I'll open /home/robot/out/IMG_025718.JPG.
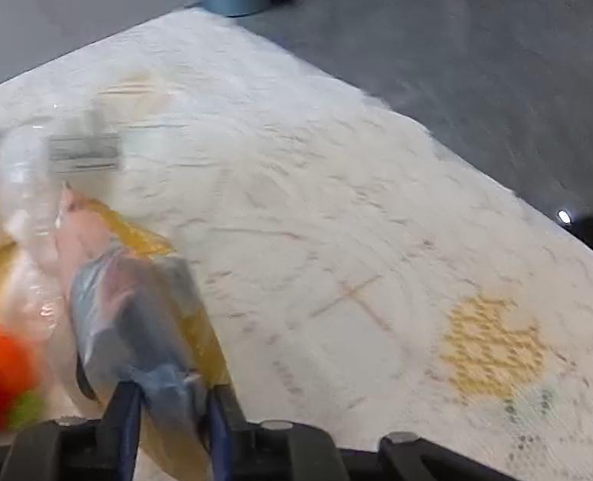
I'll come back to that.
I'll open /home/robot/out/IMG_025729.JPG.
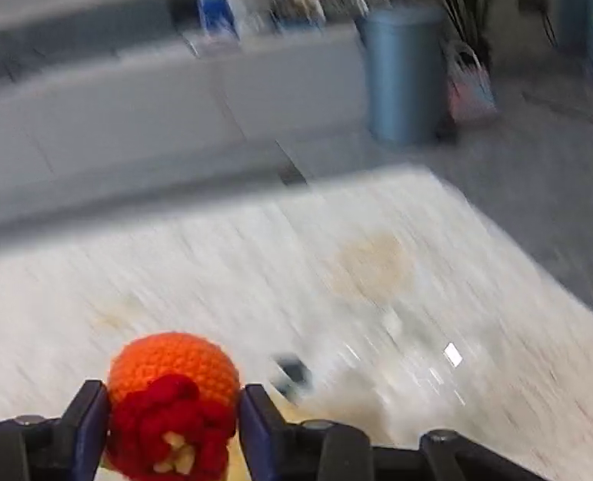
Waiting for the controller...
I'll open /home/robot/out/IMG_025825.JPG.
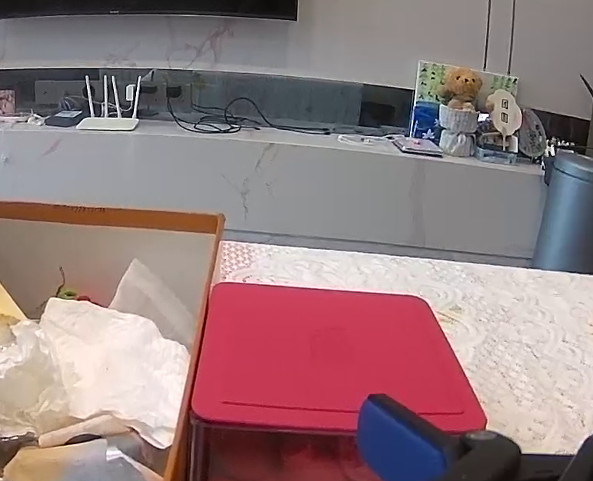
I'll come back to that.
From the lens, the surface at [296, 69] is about 193.4cm away.
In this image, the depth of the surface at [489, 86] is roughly 192.7cm.
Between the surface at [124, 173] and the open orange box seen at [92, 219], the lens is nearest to the open orange box seen at [92, 219].
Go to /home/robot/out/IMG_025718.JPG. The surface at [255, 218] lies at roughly 30.9cm from the camera.
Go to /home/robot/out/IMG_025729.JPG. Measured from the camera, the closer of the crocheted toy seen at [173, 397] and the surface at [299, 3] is the crocheted toy seen at [173, 397].
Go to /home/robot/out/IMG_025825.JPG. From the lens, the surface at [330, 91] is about 197.2cm away.
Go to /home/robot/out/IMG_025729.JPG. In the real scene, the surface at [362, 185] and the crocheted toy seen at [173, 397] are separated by 48.3cm, point to point.
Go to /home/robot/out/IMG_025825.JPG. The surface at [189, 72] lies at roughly 192.2cm from the camera.
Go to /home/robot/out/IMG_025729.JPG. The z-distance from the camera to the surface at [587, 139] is 167.9cm.
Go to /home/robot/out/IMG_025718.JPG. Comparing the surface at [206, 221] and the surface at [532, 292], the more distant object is the surface at [206, 221].
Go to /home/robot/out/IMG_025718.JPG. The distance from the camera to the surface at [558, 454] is 19.2cm.
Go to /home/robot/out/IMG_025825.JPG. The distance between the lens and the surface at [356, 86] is 197.0cm.
